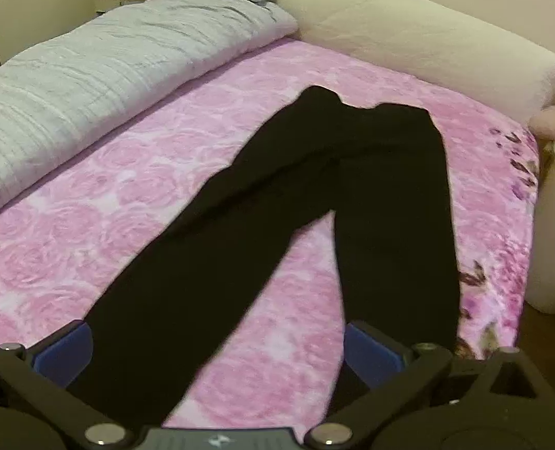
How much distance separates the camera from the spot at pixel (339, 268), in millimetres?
Approx. 615 mm

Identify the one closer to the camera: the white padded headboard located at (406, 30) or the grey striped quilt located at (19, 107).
The grey striped quilt

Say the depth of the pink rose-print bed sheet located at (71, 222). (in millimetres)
Approx. 631 mm

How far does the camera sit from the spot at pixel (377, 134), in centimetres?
Approx. 86.6 cm

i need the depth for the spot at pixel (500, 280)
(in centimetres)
Approx. 61.8 cm

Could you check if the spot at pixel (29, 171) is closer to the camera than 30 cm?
No

